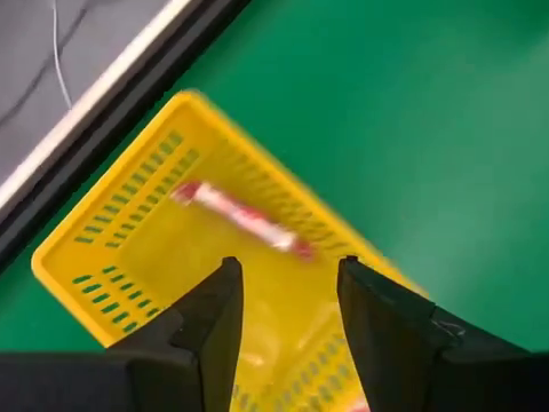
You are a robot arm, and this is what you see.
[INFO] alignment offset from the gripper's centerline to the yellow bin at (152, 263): 7.4 cm left, 5.1 cm down.
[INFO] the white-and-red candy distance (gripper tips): 10.5 cm.
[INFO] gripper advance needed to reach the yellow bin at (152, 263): 10.1 cm.
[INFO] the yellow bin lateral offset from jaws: 7.4 cm left.
